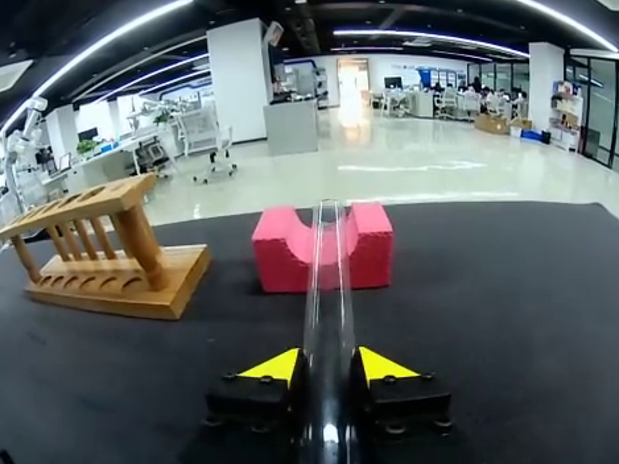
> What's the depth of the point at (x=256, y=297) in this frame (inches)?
Its depth is about 6.6 in.
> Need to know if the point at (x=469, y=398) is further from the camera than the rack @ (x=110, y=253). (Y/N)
N
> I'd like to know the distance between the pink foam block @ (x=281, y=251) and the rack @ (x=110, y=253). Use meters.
It comes to 0.175 m.
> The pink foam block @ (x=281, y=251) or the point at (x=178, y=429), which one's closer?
It looks like the point at (x=178, y=429) is nearer.
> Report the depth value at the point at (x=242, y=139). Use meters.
About 4.869 m from the camera.
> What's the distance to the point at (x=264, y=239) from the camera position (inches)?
I'd estimate 6.1 in.
